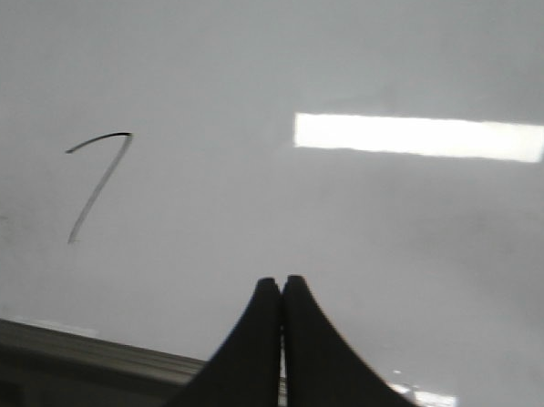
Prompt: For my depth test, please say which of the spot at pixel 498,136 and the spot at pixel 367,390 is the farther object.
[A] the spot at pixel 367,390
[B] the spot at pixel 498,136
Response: [B]

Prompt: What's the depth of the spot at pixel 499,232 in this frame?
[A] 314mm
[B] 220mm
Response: [A]

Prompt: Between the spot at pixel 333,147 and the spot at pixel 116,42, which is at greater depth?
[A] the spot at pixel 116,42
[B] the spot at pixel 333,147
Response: [A]

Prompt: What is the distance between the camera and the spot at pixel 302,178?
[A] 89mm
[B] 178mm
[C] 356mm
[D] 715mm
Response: [C]

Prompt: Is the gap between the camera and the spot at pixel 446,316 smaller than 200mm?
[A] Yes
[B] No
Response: [B]

